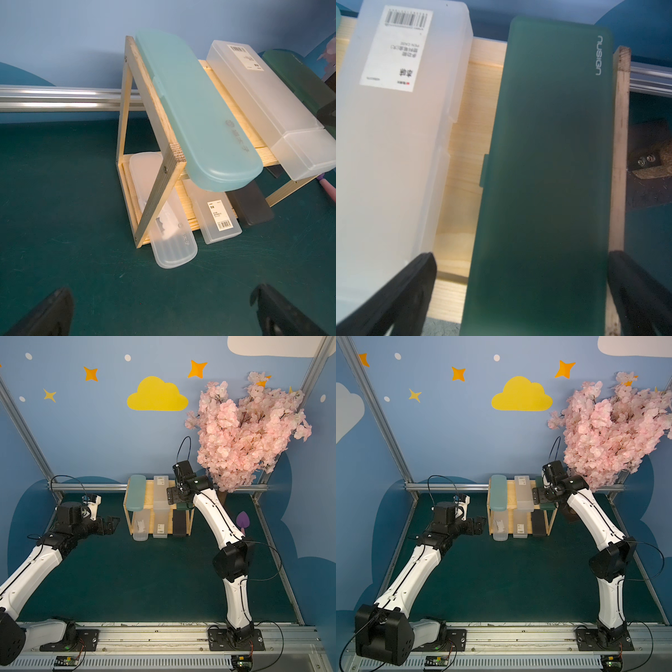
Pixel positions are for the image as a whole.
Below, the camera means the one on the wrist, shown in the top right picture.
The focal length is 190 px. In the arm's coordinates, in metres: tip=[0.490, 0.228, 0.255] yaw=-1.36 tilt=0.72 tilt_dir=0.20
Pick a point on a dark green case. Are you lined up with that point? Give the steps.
Dark green case: pixel (545, 174)
Going straight down, the gripper lands at: (517, 263)
Offset right in the picture ≈ 0.016 m
Offset up in the picture ≈ 0.045 m
Picture right, in the arm's axes = (cos(yaw), sin(yaw)) = (cos(-1.36), sin(-1.36)) = (0.209, -0.978)
Picture up, in the arm's axes = (-sin(yaw), cos(yaw)) = (0.978, 0.209)
Move = offset right × picture right + offset up × picture up = 0.016 × (0.209, -0.978) + 0.045 × (0.978, 0.209) = (0.047, -0.006) m
Goal = tip + move = (0.490, 0.228) + (0.047, -0.006) = (0.537, 0.222) m
Distance to move = √(0.047² + (-0.006)²) = 0.047 m
Lined up (within 0.02 m)? 0.047 ≥ 0.02, so no
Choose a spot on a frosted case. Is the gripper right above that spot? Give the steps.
Frosted case: pixel (370, 145)
Going straight down, the gripper lands at: (517, 263)
Offset right in the picture ≈ -0.090 m
Offset up in the picture ≈ 0.060 m
Picture right, in the arm's axes = (cos(yaw), sin(yaw)) = (cos(-1.36), sin(-1.36)) = (0.209, -0.978)
Picture up, in the arm's axes = (-sin(yaw), cos(yaw)) = (0.978, 0.209)
Move = offset right × picture right + offset up × picture up = -0.090 × (0.209, -0.978) + 0.060 × (0.978, 0.209) = (0.040, 0.101) m
Goal = tip + move = (0.490, 0.228) + (0.040, 0.101) = (0.530, 0.329) m
Distance to move = √(0.040² + 0.101²) = 0.109 m
Lined up (within 0.02 m)? 0.109 ≥ 0.02, so no
